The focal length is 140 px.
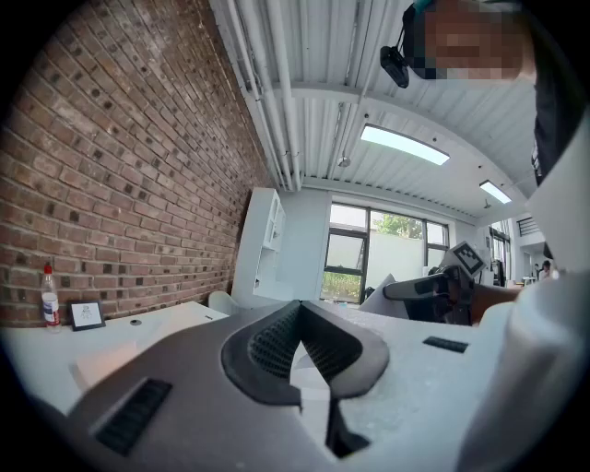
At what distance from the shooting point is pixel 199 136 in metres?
0.686

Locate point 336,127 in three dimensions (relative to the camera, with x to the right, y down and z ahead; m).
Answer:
(0.547, -1.483, 1.627)

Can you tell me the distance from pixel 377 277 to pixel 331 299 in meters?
1.153

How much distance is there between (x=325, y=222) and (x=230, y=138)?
7.243 ft

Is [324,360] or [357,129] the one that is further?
[357,129]

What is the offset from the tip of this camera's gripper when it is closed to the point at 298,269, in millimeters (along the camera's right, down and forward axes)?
(21, 627, 2475)

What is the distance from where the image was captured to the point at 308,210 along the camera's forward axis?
110.81 inches

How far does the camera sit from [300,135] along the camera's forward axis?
182.4 centimetres

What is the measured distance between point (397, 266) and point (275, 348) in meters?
3.760

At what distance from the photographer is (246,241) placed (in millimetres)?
1437

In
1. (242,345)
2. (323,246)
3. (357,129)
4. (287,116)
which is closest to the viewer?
(242,345)

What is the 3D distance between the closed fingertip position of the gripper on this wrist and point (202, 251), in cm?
111.6

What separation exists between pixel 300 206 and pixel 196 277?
2283 mm

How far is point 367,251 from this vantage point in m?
2.917

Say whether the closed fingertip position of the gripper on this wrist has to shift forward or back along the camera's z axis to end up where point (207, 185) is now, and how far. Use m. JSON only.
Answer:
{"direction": "forward", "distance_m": 0.787}

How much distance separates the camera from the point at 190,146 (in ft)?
2.104

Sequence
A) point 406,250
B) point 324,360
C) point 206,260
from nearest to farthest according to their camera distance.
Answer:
point 324,360
point 206,260
point 406,250

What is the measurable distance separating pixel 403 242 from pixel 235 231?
3.652 metres

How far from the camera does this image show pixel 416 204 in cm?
270.1

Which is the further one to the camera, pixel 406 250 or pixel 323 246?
pixel 406 250

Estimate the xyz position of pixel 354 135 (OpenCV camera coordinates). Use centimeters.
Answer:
(82.0, -139.3, 165.6)

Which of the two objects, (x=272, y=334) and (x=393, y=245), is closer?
(x=272, y=334)

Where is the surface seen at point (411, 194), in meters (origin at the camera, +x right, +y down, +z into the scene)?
(2.739, -0.929, 2.705)

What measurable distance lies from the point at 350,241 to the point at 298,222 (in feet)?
4.234

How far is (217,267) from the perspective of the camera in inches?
45.61

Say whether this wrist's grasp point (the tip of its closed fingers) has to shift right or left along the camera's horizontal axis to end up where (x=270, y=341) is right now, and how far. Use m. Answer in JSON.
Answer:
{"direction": "left", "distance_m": 0.023}

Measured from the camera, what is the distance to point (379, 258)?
9.504 feet
